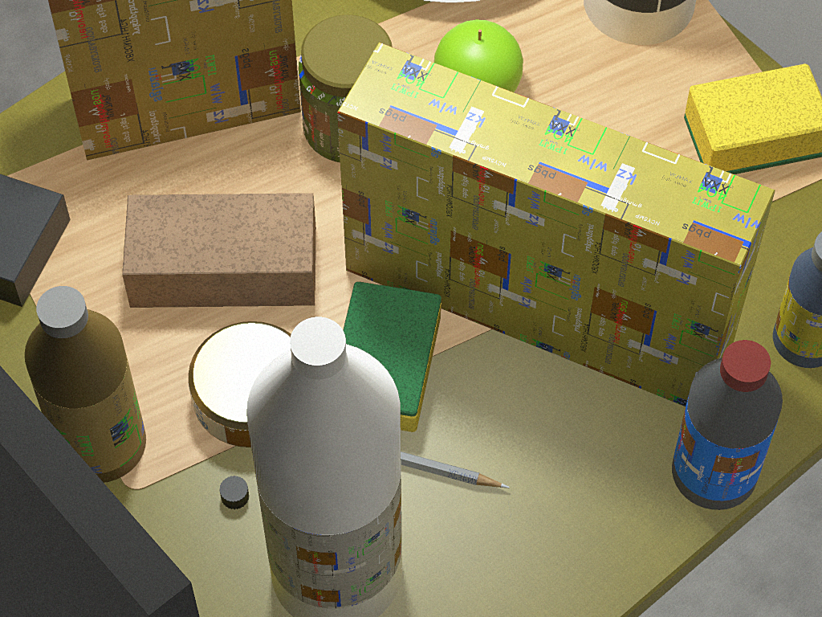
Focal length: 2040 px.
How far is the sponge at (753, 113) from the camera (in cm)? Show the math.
Actual size ≈ 7.1 cm
Edges: (746, 75), (764, 168)
Apparent size = √((764 − 746)² + (168 − 75)²) = 95 px
Depth = focal length × actual size / apparent size = 2040 × 7.1 / 95 = 152.5 cm
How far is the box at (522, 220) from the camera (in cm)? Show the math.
Actual size ≈ 28.5 cm
Edges: (339, 152), (743, 303)
Apparent size = √((743 − 339)² + (303 − 152)²) = 431 px
Depth = focal length × actual size / apparent size = 2040 × 28.5 / 431 = 134.9 cm
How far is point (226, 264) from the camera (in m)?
1.431
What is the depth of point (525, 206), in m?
1.307
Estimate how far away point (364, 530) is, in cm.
122.0
